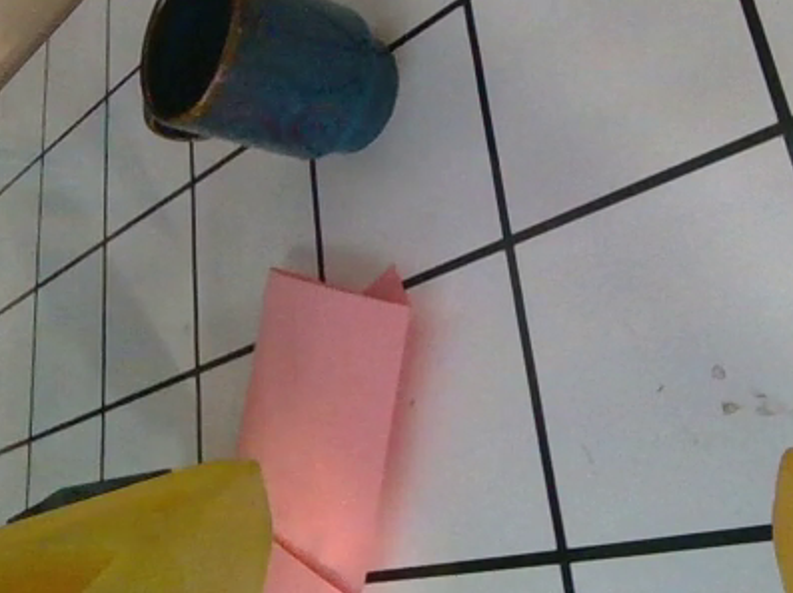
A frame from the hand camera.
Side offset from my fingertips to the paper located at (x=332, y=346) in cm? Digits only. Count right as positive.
-6.5
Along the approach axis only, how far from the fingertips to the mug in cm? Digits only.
18.9
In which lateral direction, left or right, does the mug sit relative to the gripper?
left
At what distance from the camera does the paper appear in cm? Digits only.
29.7
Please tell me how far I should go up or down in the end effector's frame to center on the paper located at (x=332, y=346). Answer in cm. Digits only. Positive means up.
-10.7
